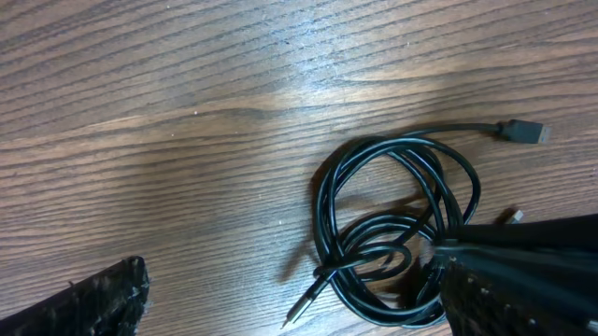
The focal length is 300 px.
Input: What's the z-distance of the surface at (468, 106) from the camera?
Output: About 7.9 in.
Input: What's the camera's distance to the surface at (415, 160)?
Output: About 7.9 in.
Input: what is distance of the surface at (408, 237) to the camera
Output: It's about 8.3 in away.
Input: Need depth of the surface at (269, 187) from the camera.
Output: Its depth is about 7.8 in.
Input: Depth of the surface at (39, 192) from the viewer?
Output: 7.1 in from the camera.
Input: The surface at (411, 85) — depth?
Output: 7.6 in from the camera.
